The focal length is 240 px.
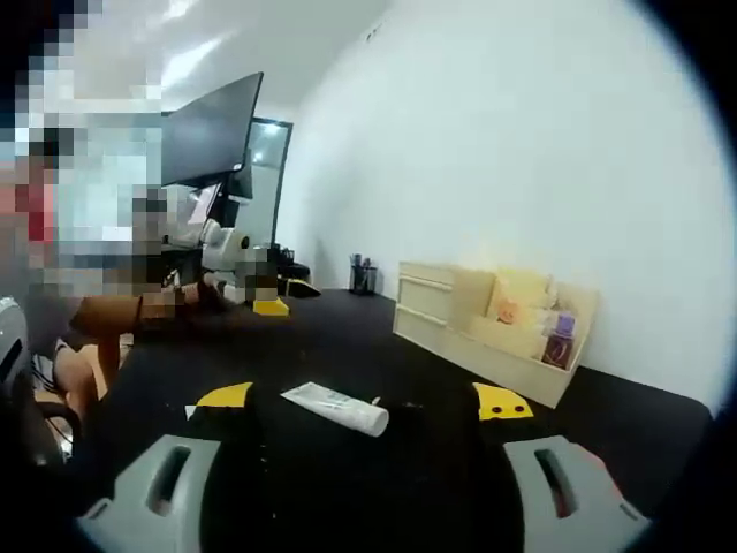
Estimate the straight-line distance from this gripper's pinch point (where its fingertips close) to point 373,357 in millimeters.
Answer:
246

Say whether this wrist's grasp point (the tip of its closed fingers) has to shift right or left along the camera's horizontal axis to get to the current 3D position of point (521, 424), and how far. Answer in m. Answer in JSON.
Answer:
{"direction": "right", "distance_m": 0.044}

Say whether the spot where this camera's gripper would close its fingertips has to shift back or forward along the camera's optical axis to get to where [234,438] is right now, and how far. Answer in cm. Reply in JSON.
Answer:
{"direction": "back", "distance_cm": 6.8}

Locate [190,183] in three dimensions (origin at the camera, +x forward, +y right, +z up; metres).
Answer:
(0.730, -0.700, 0.367)

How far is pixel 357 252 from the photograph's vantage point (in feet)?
3.40

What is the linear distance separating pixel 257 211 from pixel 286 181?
18.56 inches

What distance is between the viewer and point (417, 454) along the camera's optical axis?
16.2 cm

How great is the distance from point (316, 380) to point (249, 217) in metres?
2.51

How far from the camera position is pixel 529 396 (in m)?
0.24

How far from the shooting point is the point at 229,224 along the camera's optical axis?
116.8 cm

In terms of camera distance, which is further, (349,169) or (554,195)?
(349,169)

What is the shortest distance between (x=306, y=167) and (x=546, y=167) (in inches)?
65.68

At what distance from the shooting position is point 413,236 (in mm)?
742

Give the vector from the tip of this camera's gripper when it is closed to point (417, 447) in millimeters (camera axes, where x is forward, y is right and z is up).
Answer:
(44, 33, -95)

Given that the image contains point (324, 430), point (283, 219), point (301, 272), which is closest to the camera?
point (324, 430)

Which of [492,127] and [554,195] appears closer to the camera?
[554,195]

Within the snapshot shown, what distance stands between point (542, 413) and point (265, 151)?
2.92m

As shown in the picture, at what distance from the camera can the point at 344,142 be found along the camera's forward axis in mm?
1167

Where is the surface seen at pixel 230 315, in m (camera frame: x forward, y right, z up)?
(0.459, -0.291, -0.084)

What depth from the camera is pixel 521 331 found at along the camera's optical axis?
1.044 ft

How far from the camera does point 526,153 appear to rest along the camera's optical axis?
409 millimetres

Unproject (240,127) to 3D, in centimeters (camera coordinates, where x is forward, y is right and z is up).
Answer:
(56.7, -38.6, 45.3)

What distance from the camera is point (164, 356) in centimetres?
23.1

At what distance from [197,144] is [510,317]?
3.393ft

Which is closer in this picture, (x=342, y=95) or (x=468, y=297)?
(x=468, y=297)

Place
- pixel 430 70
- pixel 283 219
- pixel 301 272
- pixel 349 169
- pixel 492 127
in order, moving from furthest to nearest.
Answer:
1. pixel 283 219
2. pixel 301 272
3. pixel 349 169
4. pixel 430 70
5. pixel 492 127

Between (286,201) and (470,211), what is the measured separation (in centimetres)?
196.8
